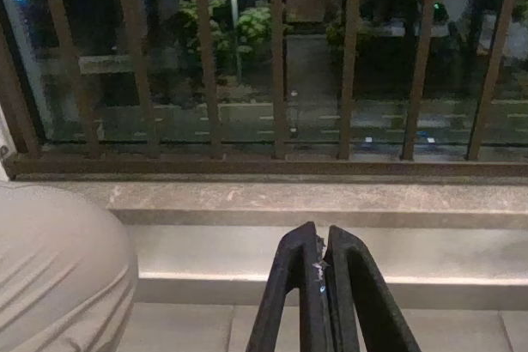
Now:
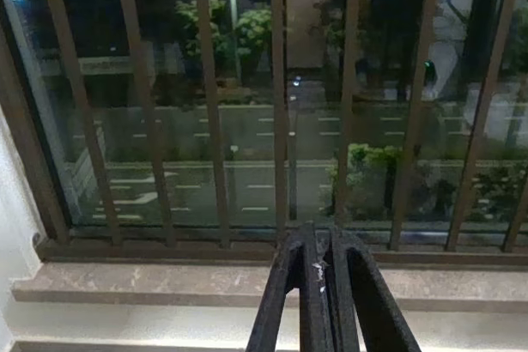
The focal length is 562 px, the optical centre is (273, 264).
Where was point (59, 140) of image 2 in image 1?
[28, 34]
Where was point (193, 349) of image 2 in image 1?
[181, 282]
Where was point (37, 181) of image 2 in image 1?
[3, 81]
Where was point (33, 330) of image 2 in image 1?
hidden
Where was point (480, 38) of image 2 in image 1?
out of view
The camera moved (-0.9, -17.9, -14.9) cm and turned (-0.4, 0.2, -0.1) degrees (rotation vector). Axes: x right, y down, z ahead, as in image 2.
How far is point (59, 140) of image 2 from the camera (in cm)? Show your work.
In image 1: (28, 34)
Lens distortion: small
Corrected for the turn = (28, 34) rotated by (0.4, -0.2, 0.1) degrees = (25, 29)
Shift in y = 29 − 140 = -111 px
Pixels from centre = 29 − 264 = -235 px
Depth = (focal length × move down − pixels from centre × move ahead) ÷ shift = (562 × (-17.9) − (-235) × (-14.9)) ÷ (-111) = (-10059.8 − 3501.5) ÷ (-111) = -13561.3 ÷ (-111) = 122.2 cm
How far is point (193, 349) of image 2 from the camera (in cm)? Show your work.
In image 1: (181, 282)
Lens distortion: small
Corrected for the turn = (181, 282) rotated by (0.4, -0.2, 0.1) degrees = (179, 278)
Shift in y = 278 − 349 = -71 px
Pixels from centre = 278 − 264 = 14 px
Depth = (focal length × move down − pixels from centre × move ahead) ÷ shift = (562 × (-17.9) − 14 × (-14.9)) ÷ (-71) = (-10059.8 − (-208.6)) ÷ (-71) = -9851.2 ÷ (-71) = 138.7 cm
